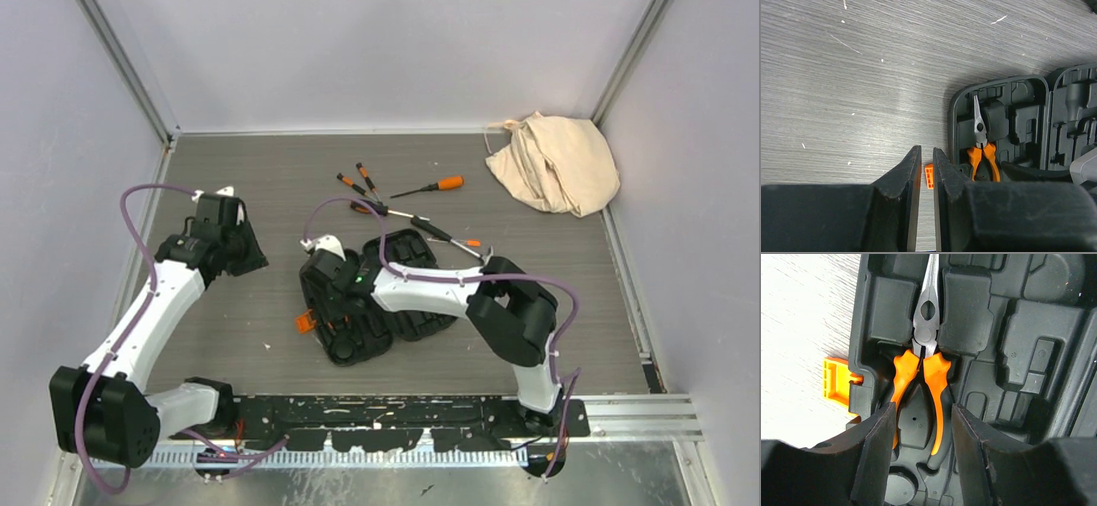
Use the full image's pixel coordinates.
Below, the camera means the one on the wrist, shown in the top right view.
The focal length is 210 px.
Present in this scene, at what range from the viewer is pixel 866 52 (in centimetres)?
23.4

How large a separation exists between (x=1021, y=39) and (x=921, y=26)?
0.468 ft

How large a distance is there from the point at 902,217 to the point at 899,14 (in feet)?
0.759

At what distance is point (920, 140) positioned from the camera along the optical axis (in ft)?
0.934

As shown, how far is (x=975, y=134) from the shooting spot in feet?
0.908

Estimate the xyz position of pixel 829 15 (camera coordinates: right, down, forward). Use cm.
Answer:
(-10.4, -11.7, 21.4)

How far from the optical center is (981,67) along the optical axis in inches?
10.93

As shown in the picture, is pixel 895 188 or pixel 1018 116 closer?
pixel 895 188

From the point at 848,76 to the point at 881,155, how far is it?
109 millimetres

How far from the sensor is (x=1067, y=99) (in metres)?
0.318

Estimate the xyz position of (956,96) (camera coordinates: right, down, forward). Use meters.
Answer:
(0.034, -0.039, 0.256)

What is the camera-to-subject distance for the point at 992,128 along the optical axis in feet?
0.915

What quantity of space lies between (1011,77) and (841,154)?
23.5cm

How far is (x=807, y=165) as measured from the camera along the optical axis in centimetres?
25.2

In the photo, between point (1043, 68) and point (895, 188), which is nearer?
point (895, 188)

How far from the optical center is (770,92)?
219mm

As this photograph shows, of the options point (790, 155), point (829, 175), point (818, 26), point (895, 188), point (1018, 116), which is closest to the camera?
point (895, 188)
